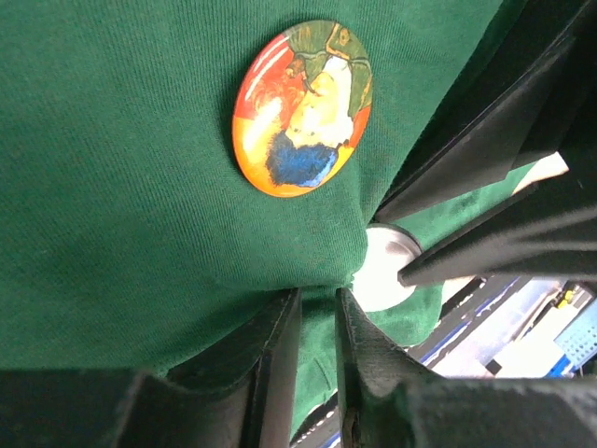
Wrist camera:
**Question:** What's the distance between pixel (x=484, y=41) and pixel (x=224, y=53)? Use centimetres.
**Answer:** 8.7cm.

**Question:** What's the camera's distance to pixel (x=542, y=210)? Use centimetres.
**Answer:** 10.3cm.

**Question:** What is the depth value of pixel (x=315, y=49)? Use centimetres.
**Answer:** 8.9cm.

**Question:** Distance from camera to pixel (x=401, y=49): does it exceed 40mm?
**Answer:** Yes.

